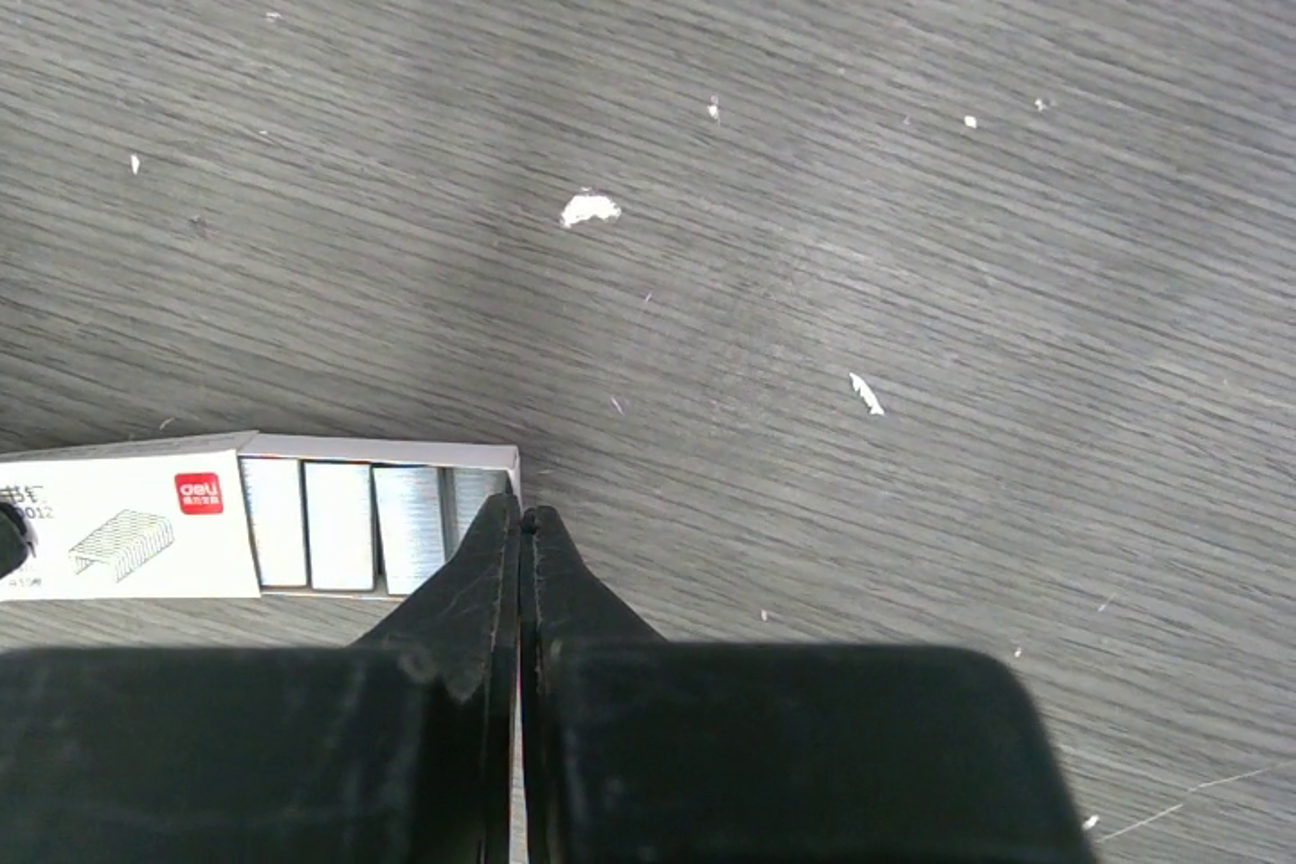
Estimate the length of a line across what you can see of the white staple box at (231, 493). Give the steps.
Actual size: about 3.2 cm
Edge pixels: (231, 434), (231, 596)
Apparent size = 596 - 434 = 162 px
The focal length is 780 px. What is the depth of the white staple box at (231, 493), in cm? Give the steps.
Distance = focal length * actual size / apparent size = 780 * 3.2 / 162 = 15.4 cm
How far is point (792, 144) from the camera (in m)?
0.136
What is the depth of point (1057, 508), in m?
0.156
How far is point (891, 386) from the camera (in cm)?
14.9
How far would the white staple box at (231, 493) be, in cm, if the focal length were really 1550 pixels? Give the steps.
Distance = focal length * actual size / apparent size = 1550 * 3.2 / 162 = 30.6 cm
